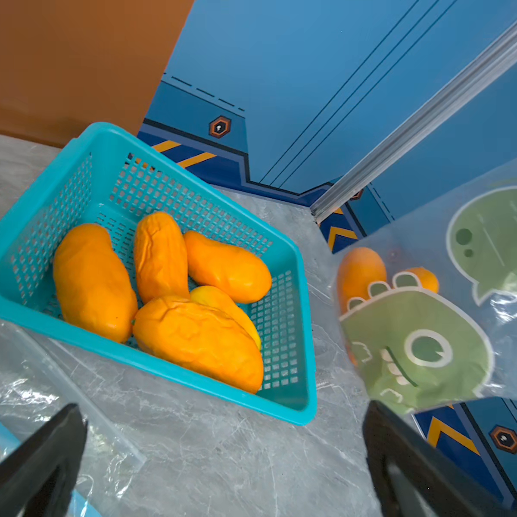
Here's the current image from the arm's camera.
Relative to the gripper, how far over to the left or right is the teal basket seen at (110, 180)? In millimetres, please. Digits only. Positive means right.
-161

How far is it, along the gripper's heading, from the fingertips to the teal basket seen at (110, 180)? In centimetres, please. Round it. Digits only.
34

